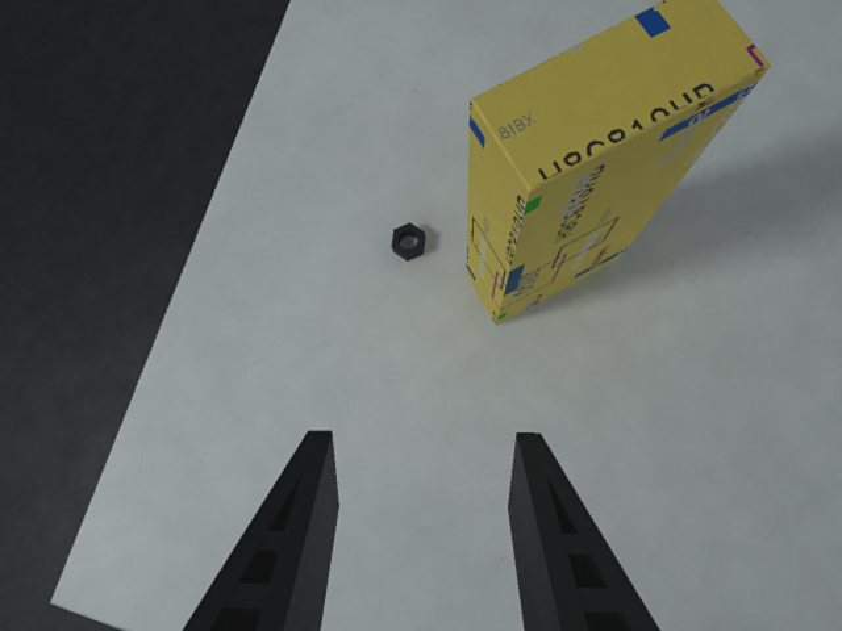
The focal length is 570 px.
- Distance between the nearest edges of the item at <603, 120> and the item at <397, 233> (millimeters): 30 mm
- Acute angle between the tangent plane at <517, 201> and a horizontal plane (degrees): 90 deg
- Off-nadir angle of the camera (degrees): 14 deg
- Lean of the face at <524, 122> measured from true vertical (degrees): 90 deg
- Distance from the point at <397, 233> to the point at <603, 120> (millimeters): 193 mm
